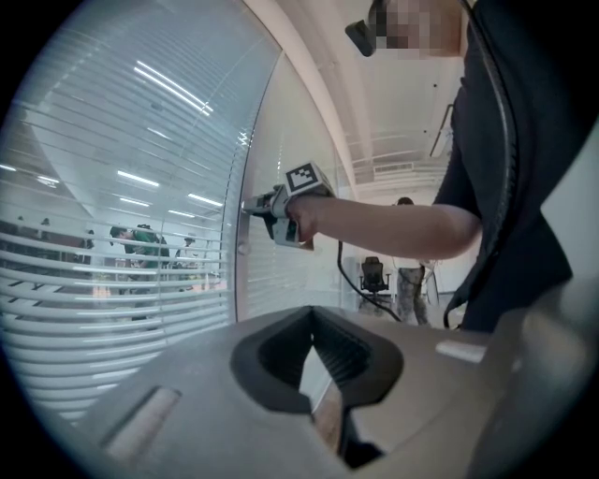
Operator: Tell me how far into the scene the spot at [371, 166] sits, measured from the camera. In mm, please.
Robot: 3071 millimetres
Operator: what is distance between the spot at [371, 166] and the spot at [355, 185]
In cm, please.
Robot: 71.3 centimetres
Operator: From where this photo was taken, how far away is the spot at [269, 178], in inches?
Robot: 17.9 inches
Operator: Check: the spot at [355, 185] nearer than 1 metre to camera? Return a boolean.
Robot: False
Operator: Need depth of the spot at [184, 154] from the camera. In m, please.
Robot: 0.220 metres
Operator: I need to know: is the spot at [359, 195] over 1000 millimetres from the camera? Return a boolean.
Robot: True
